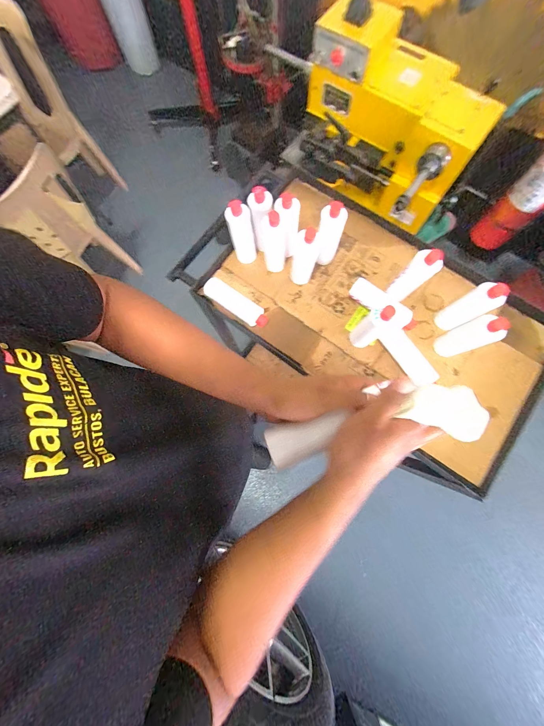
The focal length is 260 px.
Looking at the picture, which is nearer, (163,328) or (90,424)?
(90,424)

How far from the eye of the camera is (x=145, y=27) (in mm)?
1754

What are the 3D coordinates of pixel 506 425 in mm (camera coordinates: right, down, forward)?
(534, 141, 600)

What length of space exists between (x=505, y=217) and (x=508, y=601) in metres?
1.85

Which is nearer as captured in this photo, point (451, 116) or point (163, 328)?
point (163, 328)

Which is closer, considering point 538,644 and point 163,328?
point 163,328

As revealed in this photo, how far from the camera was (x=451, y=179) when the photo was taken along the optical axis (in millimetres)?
960

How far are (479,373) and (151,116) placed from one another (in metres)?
2.50

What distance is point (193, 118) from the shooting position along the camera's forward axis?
5.851ft

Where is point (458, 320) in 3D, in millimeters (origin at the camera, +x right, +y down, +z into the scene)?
(403, -91, 570)

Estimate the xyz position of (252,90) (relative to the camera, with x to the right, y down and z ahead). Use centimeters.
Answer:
(-11.6, -162.6, 157.2)

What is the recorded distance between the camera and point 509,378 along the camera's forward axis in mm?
614

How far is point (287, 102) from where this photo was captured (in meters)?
1.52

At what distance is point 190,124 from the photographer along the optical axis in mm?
1794

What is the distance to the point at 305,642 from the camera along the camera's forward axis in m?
0.92

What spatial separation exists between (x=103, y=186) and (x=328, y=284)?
1984 mm

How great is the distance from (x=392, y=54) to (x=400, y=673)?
2322 mm

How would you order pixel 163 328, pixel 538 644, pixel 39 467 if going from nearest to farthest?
1. pixel 39 467
2. pixel 163 328
3. pixel 538 644

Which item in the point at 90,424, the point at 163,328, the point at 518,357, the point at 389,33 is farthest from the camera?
the point at 389,33

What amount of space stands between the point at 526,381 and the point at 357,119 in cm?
103.7

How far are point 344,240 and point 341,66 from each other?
25.82 inches

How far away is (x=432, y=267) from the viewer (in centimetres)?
52.6

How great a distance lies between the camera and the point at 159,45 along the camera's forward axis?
1.79 meters
